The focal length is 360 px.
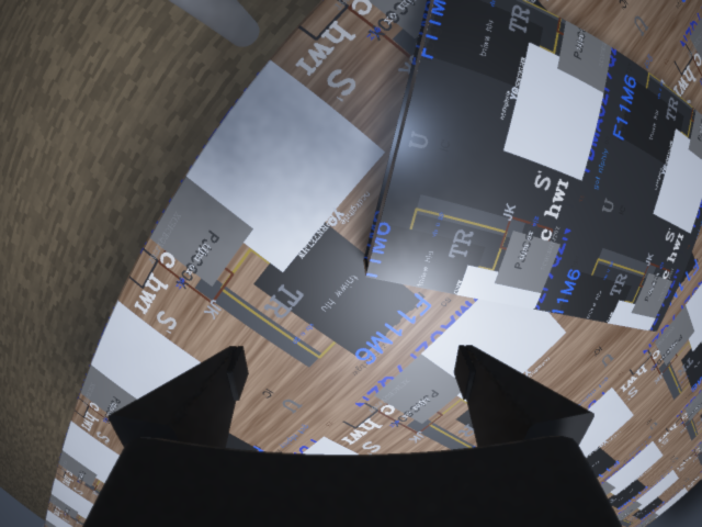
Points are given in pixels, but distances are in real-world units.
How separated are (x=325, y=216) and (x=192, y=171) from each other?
0.270 feet

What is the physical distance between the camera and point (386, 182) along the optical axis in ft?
0.64

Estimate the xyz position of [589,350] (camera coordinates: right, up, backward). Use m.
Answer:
(0.195, -0.071, -0.248)

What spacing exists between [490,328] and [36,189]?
150.3cm

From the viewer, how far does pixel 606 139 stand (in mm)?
163

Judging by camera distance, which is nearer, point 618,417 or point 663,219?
point 663,219

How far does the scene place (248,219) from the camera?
203 millimetres

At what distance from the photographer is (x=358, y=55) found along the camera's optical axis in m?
0.17

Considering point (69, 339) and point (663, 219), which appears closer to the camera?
point (663, 219)

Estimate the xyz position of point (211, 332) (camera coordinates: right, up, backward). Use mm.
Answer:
(-95, -46, -231)

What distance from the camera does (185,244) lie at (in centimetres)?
20.8

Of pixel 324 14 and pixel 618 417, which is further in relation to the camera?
pixel 618 417

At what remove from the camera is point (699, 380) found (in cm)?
28.1

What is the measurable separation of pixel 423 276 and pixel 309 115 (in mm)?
105

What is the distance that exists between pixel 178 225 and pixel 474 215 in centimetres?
17.0

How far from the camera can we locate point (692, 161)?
16.5 centimetres

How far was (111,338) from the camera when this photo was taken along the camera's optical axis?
0.23 meters

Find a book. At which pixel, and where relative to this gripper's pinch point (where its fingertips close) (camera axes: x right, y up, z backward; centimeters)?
(538, 170), offset (9.9, 8.7, -3.4)
